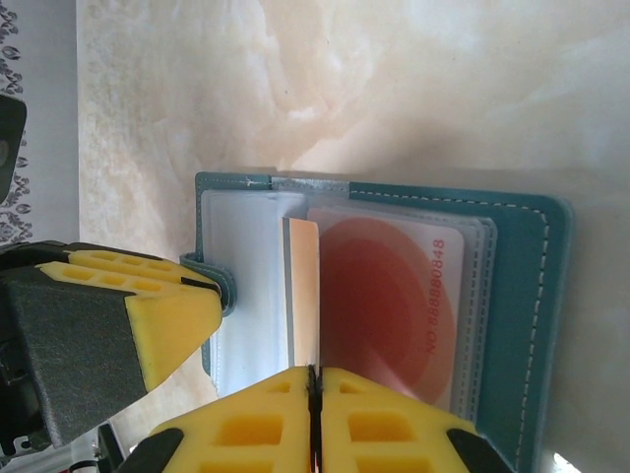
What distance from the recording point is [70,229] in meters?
0.52

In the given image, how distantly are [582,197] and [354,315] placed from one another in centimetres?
6.4

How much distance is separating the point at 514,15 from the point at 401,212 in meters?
0.05

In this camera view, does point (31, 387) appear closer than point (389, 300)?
No

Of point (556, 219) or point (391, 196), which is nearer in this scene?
point (556, 219)

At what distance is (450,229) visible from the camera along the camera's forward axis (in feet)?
0.29

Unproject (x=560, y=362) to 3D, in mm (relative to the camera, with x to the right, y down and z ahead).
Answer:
(51, 25, 80)

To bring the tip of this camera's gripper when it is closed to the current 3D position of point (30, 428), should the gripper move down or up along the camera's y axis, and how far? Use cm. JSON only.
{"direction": "down", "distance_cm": 2.9}

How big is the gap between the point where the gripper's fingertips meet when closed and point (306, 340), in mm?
28

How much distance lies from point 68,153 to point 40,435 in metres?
0.44

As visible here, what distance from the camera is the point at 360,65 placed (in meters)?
0.11

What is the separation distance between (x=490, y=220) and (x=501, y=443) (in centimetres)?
5.3

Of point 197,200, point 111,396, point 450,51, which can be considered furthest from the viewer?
point 197,200

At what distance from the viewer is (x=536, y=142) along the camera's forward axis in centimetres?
8.0

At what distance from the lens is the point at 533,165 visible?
81 mm

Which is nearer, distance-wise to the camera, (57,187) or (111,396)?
(111,396)

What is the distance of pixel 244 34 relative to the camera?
0.15m

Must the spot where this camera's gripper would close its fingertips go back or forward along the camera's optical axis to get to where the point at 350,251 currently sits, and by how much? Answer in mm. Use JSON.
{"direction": "forward", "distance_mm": 18}

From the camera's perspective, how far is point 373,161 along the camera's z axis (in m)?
0.11

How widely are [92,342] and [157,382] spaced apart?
25 millimetres

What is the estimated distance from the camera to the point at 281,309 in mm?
140

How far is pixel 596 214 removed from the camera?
7.3cm

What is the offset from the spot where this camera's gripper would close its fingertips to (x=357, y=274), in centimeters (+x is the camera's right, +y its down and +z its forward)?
(1.2, -2.6, 1.7)

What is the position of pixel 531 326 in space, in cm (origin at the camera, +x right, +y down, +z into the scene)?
(4.6, 1.8, 8.2)

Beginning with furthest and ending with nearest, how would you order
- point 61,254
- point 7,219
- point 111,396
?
point 7,219, point 61,254, point 111,396

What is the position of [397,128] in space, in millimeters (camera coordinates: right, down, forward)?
(22, -30, 105)

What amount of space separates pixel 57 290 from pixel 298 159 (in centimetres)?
8.9
